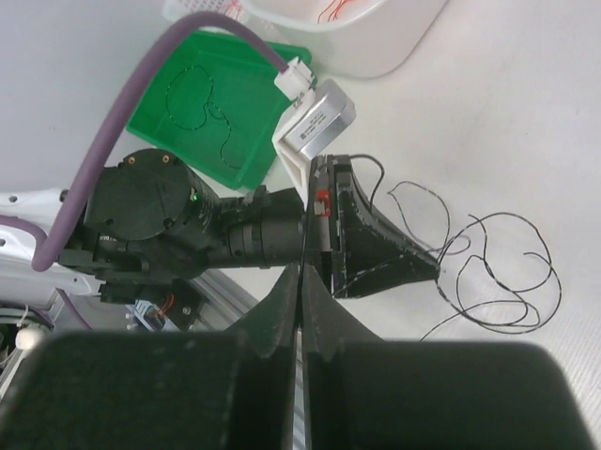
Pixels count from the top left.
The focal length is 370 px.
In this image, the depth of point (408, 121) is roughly 20.1 inches.
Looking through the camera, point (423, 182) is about 18.8 inches away.
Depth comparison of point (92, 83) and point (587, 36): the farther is point (92, 83).
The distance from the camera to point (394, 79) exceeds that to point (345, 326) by 18.0 inches.
